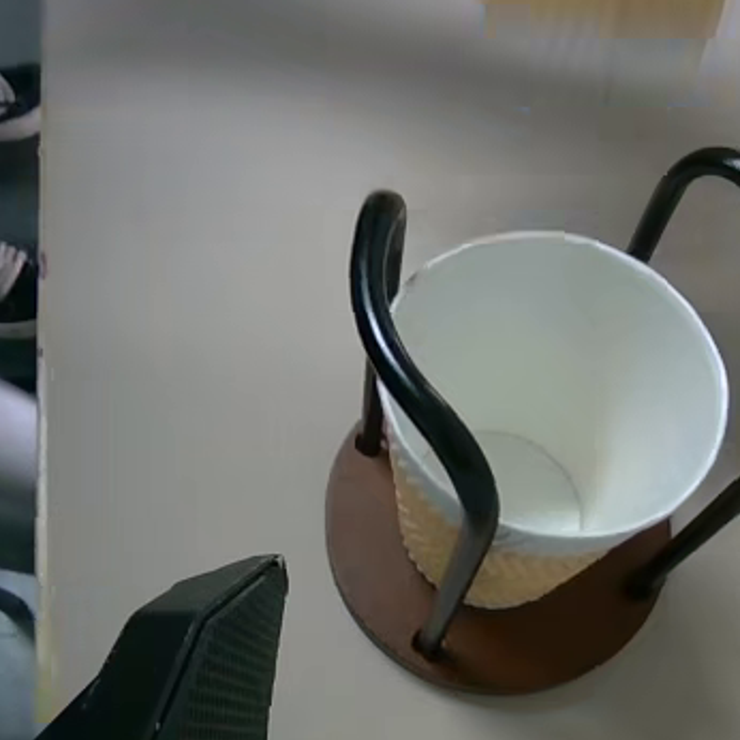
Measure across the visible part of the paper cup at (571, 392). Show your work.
Actual size ≈ 7.3 cm
Opposite edges: (530, 233), (612, 548)
Apparent size = √((612 − 530)² + (548 − 233)²) = 325 px
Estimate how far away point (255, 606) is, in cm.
9.2
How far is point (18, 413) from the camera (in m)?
0.436
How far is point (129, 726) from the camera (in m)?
0.065
